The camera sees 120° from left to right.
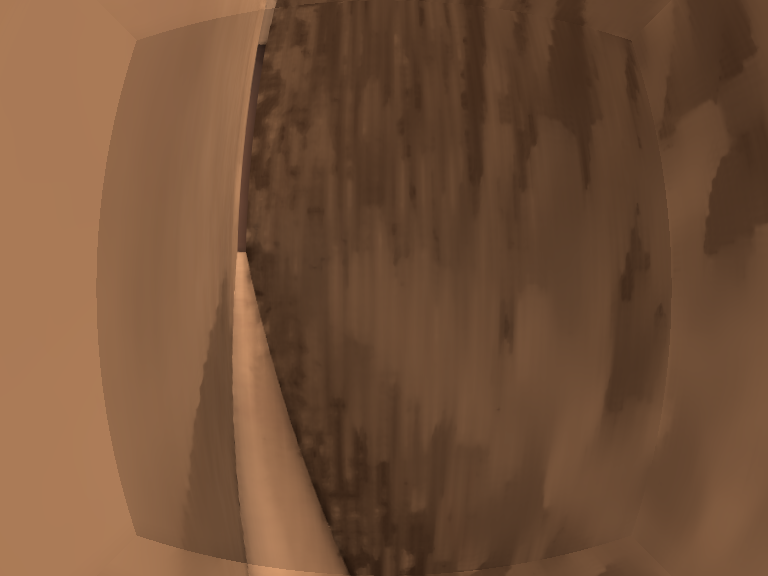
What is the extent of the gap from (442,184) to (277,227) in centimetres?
83.4

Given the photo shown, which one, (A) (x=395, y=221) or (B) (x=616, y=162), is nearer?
(B) (x=616, y=162)

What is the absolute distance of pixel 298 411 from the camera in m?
0.65

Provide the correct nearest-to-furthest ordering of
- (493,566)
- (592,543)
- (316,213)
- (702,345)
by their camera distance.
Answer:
1. (702,345)
2. (592,543)
3. (493,566)
4. (316,213)

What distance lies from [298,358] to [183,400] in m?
0.50

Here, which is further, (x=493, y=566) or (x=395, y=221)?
(x=395, y=221)

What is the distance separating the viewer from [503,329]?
14.7 centimetres

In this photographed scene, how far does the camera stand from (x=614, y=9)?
8.1cm

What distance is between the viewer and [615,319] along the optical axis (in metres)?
0.10

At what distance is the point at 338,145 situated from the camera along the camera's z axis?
0.39 meters

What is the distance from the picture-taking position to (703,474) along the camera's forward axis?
0.204 ft

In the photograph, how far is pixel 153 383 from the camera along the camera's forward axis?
0.09 metres

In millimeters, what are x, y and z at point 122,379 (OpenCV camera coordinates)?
(-55, 19, 62)

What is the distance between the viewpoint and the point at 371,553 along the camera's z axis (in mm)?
297

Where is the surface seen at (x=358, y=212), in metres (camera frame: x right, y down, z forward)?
(-0.023, -0.067, 0.321)

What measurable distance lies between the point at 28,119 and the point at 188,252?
0.513 ft

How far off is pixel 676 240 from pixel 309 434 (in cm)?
58.0

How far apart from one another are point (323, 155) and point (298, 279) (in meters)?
0.24

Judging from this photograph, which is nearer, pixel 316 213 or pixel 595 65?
pixel 595 65

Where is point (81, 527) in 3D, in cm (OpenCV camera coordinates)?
(-4.2, 3.3, 3.0)

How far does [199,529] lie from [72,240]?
139 millimetres

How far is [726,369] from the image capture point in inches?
2.43

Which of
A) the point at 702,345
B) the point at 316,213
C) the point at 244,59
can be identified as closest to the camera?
the point at 702,345
